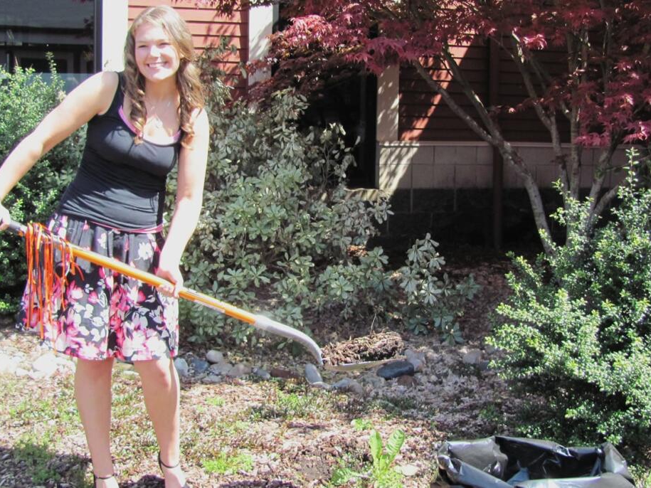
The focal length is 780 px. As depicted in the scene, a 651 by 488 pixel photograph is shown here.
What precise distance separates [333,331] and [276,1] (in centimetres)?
263

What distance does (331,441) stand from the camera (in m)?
3.37

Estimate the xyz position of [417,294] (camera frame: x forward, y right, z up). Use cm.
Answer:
(510, 61, -33)

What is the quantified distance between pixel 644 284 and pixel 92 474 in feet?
7.82

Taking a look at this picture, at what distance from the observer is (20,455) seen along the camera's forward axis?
3222 millimetres

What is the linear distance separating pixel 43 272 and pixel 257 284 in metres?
2.29

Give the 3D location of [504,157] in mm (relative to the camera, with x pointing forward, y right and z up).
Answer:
(5990, 1387, 668)

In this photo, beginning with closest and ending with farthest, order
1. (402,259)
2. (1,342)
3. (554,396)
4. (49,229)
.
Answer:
1. (49,229)
2. (554,396)
3. (1,342)
4. (402,259)

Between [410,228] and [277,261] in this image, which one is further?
[410,228]

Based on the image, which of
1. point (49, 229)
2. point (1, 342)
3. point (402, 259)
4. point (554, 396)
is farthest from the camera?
point (402, 259)

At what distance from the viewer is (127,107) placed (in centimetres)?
261

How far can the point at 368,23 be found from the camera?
519cm

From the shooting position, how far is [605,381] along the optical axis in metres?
2.97

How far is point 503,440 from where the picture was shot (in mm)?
2775

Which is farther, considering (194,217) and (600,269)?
(600,269)

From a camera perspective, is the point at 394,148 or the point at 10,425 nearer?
the point at 10,425

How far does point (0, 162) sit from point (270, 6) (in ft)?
8.45

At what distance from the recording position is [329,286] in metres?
4.93

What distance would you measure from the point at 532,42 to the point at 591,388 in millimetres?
2348

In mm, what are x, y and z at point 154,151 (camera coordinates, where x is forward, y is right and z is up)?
(2629, -573, 312)

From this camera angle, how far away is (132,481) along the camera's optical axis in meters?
3.06

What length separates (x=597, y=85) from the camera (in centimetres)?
504

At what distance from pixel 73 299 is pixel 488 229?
20.6 feet
